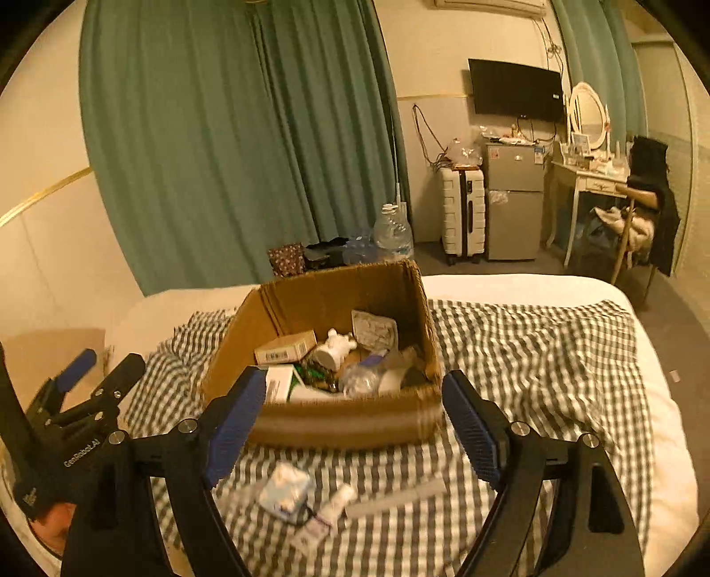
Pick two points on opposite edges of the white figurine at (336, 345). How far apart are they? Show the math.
True size ≈ 6.4 cm
Edge pixels: (321, 365), (345, 335)
Apparent size = √((345 - 321)² + (365 - 335)²) = 38 px
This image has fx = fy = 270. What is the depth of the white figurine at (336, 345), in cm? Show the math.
Distance = focal length · true size / apparent size = 270 · 6.4 / 38 = 45.5 cm
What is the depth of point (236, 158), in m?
1.36
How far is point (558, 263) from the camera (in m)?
1.55
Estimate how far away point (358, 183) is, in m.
2.06
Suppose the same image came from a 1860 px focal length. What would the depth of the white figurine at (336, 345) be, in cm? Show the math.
Distance = focal length · true size / apparent size = 1860 · 6.4 / 38 = 313.3 cm
